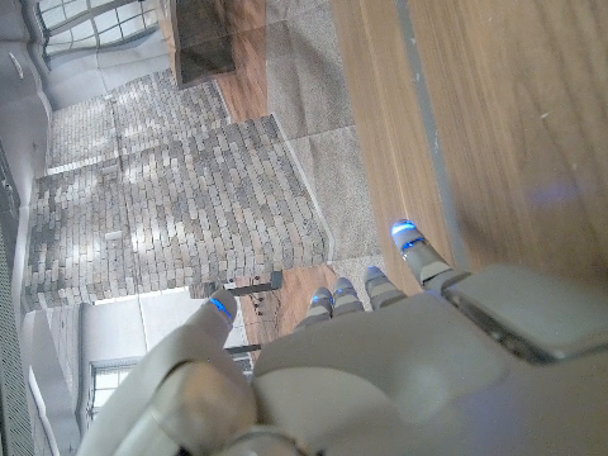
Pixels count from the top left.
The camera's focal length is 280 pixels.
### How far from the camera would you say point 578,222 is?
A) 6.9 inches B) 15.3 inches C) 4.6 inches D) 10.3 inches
C

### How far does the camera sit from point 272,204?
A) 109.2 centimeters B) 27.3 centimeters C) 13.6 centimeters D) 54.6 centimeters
D

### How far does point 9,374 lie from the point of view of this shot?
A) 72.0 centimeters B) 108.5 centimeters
B

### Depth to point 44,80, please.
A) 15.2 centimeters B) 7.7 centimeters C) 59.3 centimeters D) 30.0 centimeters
C

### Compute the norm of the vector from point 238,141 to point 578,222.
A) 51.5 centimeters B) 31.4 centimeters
A

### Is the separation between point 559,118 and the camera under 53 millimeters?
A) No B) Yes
A

